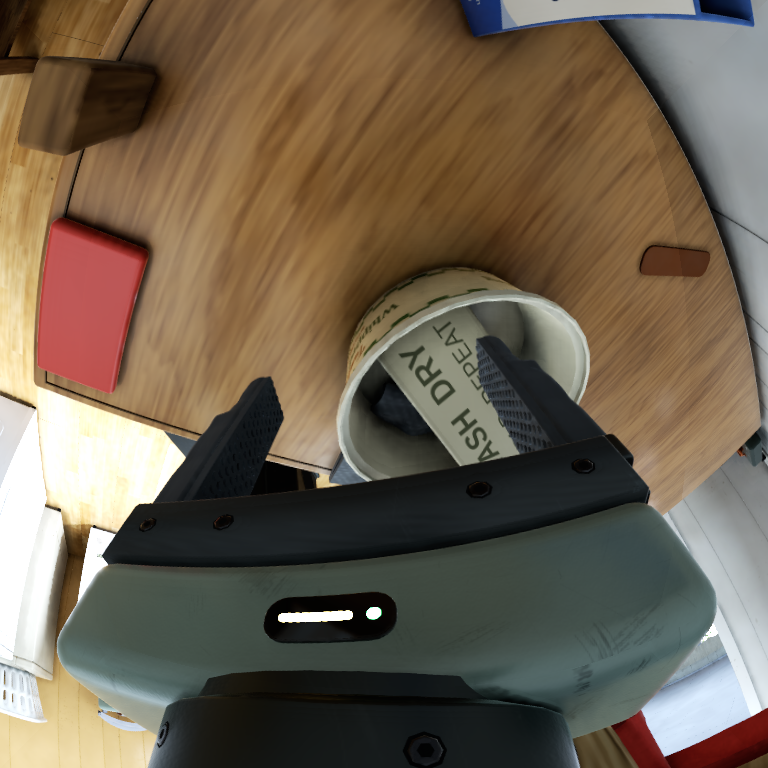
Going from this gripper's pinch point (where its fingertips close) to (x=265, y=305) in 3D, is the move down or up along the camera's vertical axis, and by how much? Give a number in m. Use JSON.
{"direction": "up", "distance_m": 0.052}

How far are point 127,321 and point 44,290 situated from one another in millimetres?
69

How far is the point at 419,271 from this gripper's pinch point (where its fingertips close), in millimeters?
115

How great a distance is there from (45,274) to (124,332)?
0.074 meters

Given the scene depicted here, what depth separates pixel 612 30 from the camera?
0.163m

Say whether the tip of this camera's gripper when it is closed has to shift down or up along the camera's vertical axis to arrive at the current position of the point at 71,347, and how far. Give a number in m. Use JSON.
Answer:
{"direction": "up", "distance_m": 0.025}

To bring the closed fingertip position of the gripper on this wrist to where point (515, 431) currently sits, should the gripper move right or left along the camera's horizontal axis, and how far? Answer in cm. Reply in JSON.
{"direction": "right", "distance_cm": 5.0}

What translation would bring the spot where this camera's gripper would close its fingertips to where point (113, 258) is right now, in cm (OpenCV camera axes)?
(-16.5, -7.6, 0.8)

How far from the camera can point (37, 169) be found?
61.6 centimetres

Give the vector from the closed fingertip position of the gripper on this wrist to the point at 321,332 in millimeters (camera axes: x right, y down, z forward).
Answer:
(-42, -36, 98)

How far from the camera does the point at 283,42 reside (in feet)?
0.486

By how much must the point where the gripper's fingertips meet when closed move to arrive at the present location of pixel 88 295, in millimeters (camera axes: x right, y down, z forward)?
(-193, -57, 17)

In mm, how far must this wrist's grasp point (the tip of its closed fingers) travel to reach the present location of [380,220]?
114

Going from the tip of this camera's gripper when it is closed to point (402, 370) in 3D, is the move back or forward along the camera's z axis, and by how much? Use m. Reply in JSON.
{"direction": "forward", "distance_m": 0.082}

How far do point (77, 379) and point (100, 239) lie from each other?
12.2 cm

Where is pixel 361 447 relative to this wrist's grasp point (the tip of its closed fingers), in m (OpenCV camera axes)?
(-0.013, 0.049, 0.101)

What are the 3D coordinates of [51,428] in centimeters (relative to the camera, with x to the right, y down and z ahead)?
(-134.9, 18.1, 116.6)

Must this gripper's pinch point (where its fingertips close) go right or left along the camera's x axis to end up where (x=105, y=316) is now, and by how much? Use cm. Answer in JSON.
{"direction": "left", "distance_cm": 18.7}

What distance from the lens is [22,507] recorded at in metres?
1.035

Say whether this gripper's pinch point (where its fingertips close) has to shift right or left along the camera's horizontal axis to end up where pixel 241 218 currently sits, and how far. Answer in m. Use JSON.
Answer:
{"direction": "left", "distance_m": 0.084}
